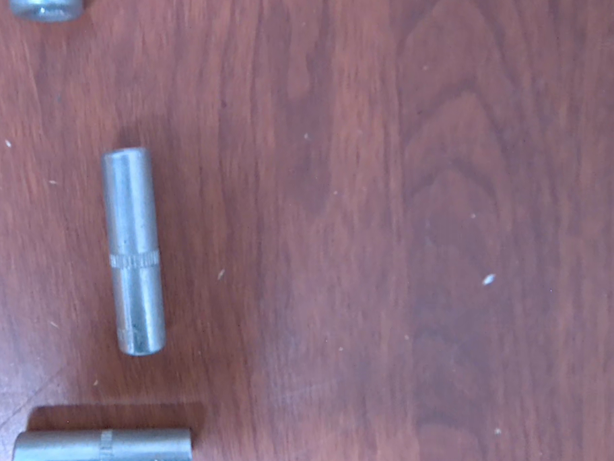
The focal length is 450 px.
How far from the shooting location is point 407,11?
0.388 ft

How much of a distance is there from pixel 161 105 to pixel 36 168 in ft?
0.109

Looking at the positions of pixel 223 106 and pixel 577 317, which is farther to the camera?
pixel 577 317

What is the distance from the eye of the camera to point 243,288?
114mm

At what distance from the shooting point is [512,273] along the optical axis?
5.29 inches

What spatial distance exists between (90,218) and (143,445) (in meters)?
0.055

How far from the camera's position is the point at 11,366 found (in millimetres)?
99

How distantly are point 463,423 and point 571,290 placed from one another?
0.041 m

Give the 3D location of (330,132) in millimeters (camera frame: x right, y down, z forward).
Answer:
(4, -21, 116)

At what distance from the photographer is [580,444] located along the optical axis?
5.77 inches

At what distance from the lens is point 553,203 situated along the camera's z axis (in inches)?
5.30

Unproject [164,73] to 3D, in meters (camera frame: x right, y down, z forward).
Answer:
(-0.033, -0.034, 0.103)

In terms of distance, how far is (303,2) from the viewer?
111 millimetres

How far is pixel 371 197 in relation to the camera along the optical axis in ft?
0.397

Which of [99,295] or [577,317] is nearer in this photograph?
[99,295]

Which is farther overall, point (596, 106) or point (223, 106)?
point (596, 106)

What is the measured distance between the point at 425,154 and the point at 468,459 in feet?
0.254

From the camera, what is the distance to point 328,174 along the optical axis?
4.62 inches

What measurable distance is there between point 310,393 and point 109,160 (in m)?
0.076

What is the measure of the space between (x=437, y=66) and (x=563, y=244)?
52mm

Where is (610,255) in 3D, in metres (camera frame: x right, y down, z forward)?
(0.070, 0.007, 0.141)
